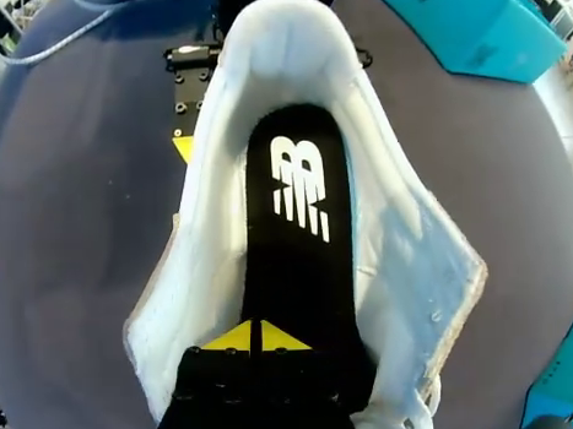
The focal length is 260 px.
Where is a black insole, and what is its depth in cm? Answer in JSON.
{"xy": [298, 215], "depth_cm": 13.3}
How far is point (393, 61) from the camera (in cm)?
19.9
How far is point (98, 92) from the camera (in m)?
0.198
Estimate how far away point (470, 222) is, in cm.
16.8
